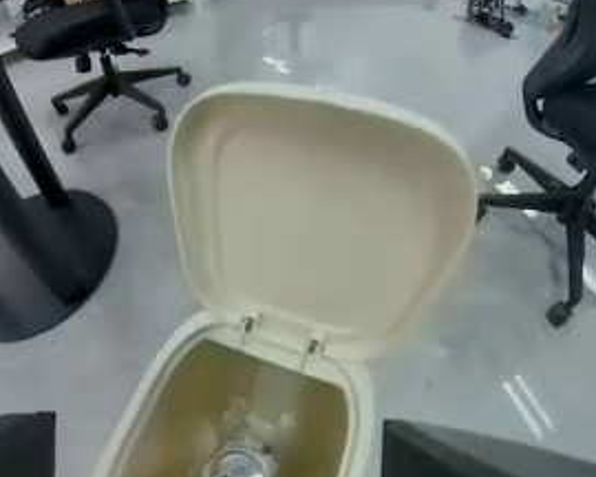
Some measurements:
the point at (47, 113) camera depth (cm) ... 120.3
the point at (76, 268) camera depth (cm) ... 72.1
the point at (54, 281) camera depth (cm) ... 59.3
